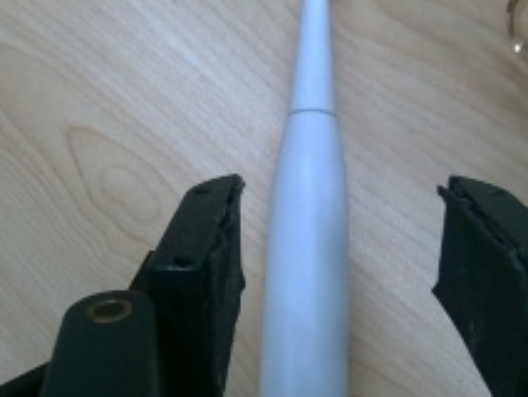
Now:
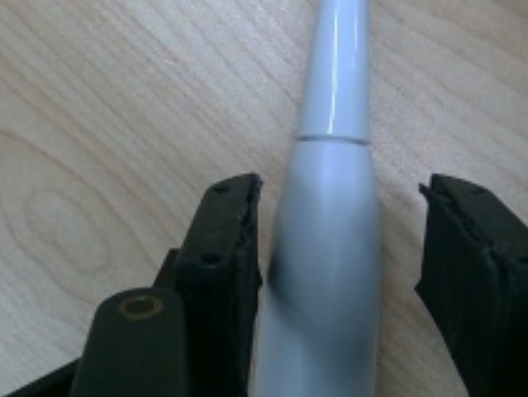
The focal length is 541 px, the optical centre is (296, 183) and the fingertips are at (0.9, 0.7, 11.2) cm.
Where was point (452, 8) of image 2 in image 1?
[389, 38]
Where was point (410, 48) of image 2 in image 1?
[362, 64]
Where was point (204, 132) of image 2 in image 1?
[225, 124]
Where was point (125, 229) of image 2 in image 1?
[170, 191]
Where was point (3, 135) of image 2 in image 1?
[85, 131]
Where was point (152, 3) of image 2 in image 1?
[189, 43]
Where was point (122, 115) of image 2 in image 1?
[169, 114]
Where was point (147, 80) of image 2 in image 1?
[185, 91]
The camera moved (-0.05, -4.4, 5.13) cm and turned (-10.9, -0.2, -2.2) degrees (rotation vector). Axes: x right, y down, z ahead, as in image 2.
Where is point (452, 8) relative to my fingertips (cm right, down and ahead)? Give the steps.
Same point in image 1: (389, 38)
Lens distortion: small
With the camera's turn undone = (389, 38) rotated by (10.9, 0.2, 2.2) degrees = (406, -76)
Shift in y = -76 - 8 = -84 px
Pixels from centre = -76 - 183 = -259 px
Depth = (focal length × move down - pixels from centre × move ahead) / shift = (541 × (-4.4) - (-259) × 5.13) / (-84) = (-2380.4 - (-1328.67)) / (-84) = -1051.73 / (-84) = 12.5 cm
Right of the camera = (x - centre x) × depth / focal length = (452 - 296) × 12.5 / 541 = 3.6 cm
Down from the camera = (y - centre y) × depth / focal length = (8 - 183) × 12.5 / 541 = -4.0 cm
From the fingertips = (right, down, depth) - fingertips = (3.6, -4.0, 12.5) - (0.9, 0.7, 11.2) = (2.7, -4.7, 1.3) cm
Between the fingers? no
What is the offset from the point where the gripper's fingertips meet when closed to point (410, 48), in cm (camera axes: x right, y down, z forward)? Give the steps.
Same point in image 1: (362, 64)
Lens distortion: small
With the camera's turn undone = (362, 64) rotated by (10.9, 0.2, 2.2) degrees = (375, -47)
Shift in y = -47 - 48 = -95 px
Pixels from centre = -47 - 183 = -230 px
Depth = (focal length × move down - pixels from centre × move ahead) / shift = (541 × (-4.4) - (-230) × 5.13) / (-95) = (-2380.4 - (-1179.9)) / (-95) = -1200.5 / (-95) = 12.6 cm
Right of the camera = (x - centre x) × depth / focal length = (410 - 296) × 12.6 / 541 = 2.7 cm
Down from the camera = (y - centre y) × depth / focal length = (48 - 183) × 12.6 / 541 = -3.1 cm
From the fingertips = (right, down, depth) - fingertips = (2.7, -3.1, 12.6) - (0.9, 0.7, 11.2) = (1.8, -3.8, 1.4) cm
Between the fingers? no
